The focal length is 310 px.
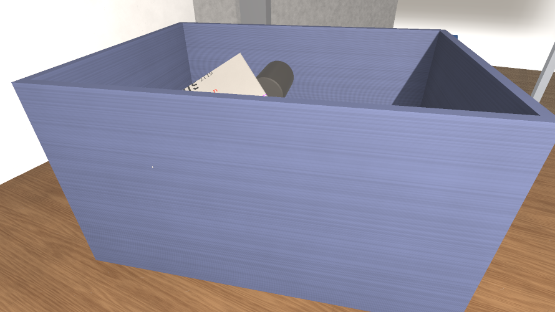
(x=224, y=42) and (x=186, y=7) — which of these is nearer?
(x=224, y=42)

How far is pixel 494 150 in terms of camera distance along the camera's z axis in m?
0.203

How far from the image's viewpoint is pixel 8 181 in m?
0.510

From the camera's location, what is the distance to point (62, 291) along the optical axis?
0.338 metres

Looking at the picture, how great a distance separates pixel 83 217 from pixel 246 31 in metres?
0.339

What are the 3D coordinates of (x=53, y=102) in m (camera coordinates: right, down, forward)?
(-0.187, -0.045, 0.259)

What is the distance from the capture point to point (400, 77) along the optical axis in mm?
471

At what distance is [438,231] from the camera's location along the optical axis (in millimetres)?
246

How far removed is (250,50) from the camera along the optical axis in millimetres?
496

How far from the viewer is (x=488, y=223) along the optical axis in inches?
9.17

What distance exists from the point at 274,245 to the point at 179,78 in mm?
335

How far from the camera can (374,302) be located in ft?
1.012

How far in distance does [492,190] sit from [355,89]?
1.005 ft

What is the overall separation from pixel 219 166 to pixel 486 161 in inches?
7.64

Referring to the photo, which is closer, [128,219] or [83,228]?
[128,219]

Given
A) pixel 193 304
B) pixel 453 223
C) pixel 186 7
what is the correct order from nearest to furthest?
pixel 453 223
pixel 193 304
pixel 186 7

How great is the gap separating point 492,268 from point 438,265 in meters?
0.151

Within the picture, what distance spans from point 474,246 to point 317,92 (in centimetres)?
32.9

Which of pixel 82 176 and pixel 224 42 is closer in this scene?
pixel 82 176

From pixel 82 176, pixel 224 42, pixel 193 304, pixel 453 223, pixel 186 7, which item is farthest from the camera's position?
pixel 186 7

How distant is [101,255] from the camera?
36.6cm

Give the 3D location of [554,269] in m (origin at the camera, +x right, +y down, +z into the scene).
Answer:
(0.318, 0.131, 0.358)

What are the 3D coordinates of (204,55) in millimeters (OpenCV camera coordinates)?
(-122, -167, 517)
